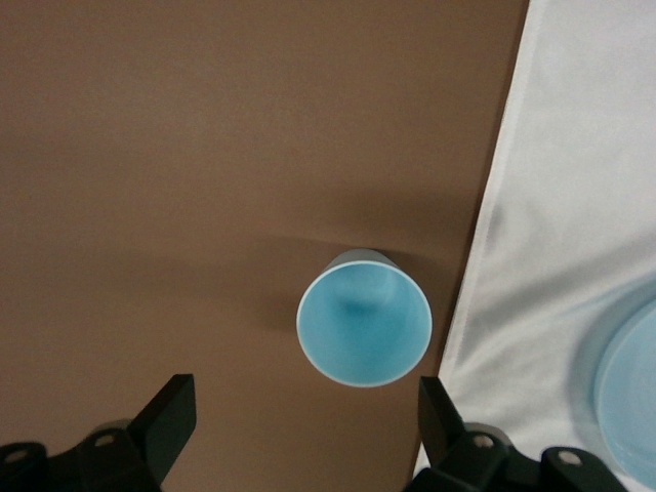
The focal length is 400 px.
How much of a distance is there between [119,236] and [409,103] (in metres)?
0.240

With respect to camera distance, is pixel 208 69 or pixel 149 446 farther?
pixel 208 69

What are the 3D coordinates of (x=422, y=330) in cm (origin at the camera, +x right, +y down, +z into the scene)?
(5.6, 4.9, 24.2)

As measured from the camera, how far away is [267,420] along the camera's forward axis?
33.7 centimetres

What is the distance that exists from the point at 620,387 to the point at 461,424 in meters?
0.278

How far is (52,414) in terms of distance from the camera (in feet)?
1.123

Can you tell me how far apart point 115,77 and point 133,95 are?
0.058ft

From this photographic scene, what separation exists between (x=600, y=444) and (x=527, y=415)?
66 millimetres

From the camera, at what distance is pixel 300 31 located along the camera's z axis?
0.272 metres

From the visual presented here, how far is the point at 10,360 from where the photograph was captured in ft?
1.090

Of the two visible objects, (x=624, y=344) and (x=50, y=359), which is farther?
(x=50, y=359)

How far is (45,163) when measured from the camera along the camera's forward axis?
0.975ft

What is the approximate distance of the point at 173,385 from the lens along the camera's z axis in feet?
0.456

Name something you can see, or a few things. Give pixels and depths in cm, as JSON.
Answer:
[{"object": "blue plate", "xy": [630, 401], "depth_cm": 31.4}]

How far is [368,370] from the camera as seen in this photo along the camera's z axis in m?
0.250

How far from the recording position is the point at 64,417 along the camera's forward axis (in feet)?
1.123

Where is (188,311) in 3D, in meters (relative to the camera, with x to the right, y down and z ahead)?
(-0.115, 0.049, 0.318)

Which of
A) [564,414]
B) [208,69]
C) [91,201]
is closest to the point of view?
[208,69]
